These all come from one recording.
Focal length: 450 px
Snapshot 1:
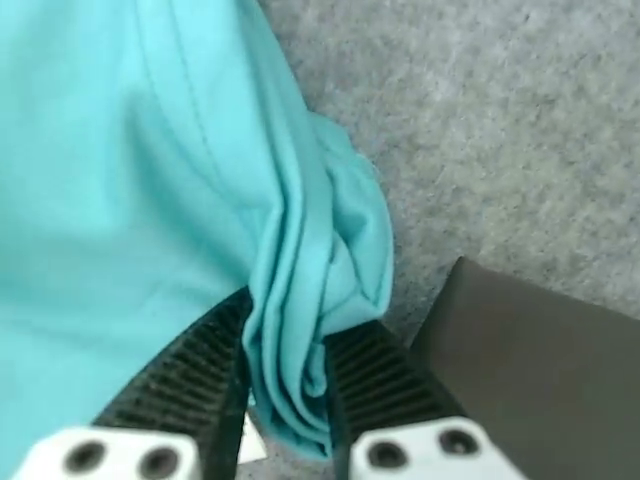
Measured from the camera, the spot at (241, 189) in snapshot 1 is 11.5 cm away.
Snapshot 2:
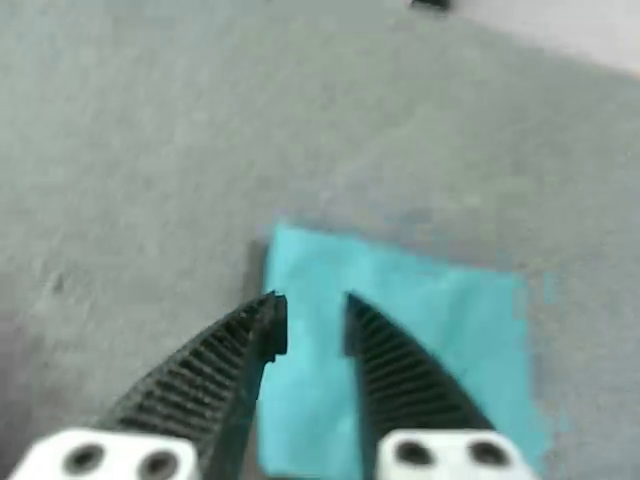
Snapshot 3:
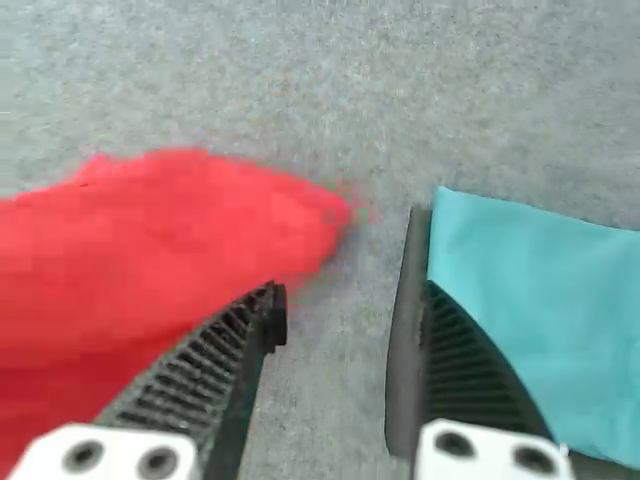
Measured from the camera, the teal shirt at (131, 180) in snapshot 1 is 12.1 cm away.
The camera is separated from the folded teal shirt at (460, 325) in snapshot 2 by 27.0 cm.
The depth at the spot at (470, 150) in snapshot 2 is 31.8 cm.
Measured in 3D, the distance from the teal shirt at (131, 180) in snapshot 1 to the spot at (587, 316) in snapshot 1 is 13.6 cm.
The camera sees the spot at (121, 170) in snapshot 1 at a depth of 12.1 cm.
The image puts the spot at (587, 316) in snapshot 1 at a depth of 13.5 cm.
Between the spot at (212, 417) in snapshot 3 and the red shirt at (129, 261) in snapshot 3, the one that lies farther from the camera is the red shirt at (129, 261) in snapshot 3.
